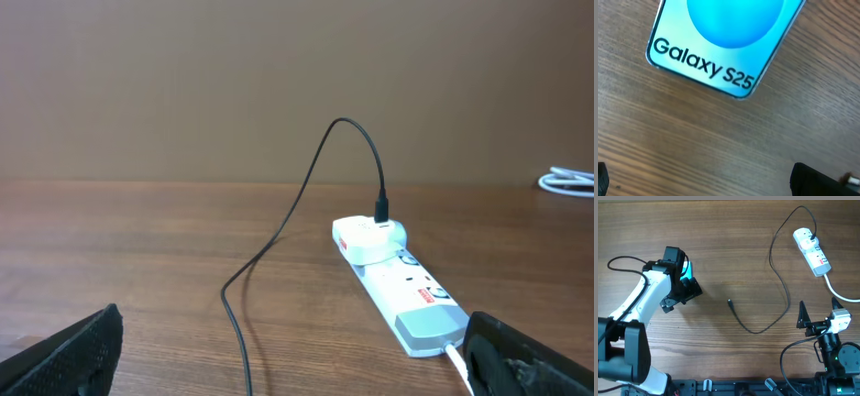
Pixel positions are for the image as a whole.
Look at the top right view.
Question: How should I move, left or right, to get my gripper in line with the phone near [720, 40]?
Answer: right

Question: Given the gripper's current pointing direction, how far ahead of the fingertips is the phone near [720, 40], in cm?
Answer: 4.2 cm

